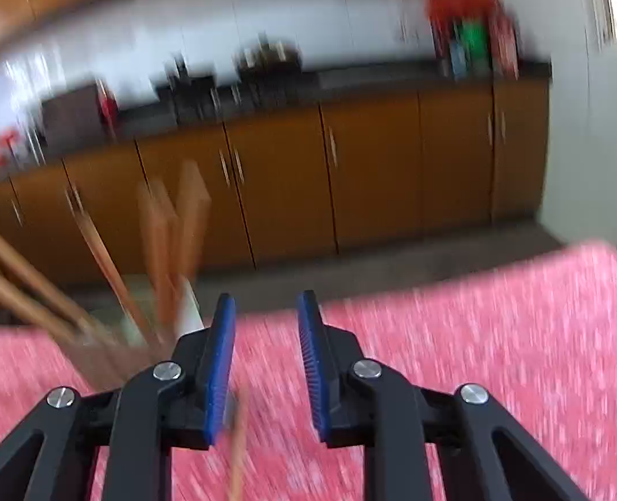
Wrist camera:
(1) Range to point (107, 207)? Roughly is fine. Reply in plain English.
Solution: Point (107, 207) sits 1.4 metres from the camera.
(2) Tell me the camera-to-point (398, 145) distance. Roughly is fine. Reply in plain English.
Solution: Seen from the camera, point (398, 145) lies at a depth of 1.4 metres.
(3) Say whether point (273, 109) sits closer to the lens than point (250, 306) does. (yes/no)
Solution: Yes.
